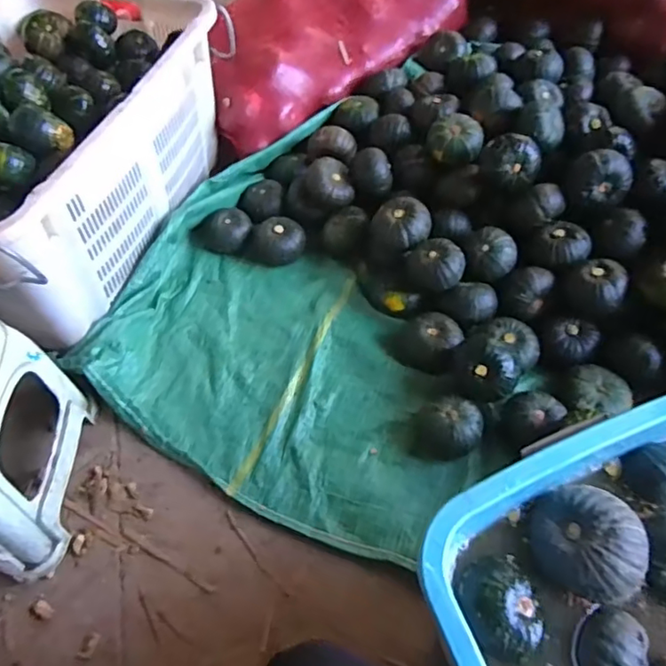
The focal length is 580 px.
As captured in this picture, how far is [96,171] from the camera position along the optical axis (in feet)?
2.789

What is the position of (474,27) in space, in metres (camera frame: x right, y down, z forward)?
(0.314, -0.696, 1.319)

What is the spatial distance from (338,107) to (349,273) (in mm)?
373

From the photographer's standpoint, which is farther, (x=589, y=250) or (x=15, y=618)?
(x=589, y=250)

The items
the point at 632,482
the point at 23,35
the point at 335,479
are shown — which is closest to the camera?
the point at 632,482

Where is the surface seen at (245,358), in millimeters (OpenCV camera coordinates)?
(-156, 41, 999)

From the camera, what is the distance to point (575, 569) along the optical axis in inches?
21.53

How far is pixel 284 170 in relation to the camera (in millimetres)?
1180

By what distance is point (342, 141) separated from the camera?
1.142m

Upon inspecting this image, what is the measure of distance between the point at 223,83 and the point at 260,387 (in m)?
0.631

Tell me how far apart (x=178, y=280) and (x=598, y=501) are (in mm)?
808

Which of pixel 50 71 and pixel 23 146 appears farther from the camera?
pixel 50 71

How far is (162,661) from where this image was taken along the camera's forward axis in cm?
74.7

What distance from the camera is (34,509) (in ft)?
2.443

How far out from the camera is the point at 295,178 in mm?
1154

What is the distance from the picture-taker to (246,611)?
0.787m

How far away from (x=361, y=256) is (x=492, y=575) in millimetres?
640

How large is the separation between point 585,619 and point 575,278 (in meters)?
0.547

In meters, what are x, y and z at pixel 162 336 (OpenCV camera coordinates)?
(-0.310, 0.005, 1.030)

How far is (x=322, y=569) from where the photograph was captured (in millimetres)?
816

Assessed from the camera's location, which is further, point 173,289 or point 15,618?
point 173,289

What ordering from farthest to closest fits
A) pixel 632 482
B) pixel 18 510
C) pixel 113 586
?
pixel 113 586 > pixel 18 510 > pixel 632 482

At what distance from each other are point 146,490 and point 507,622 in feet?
1.800
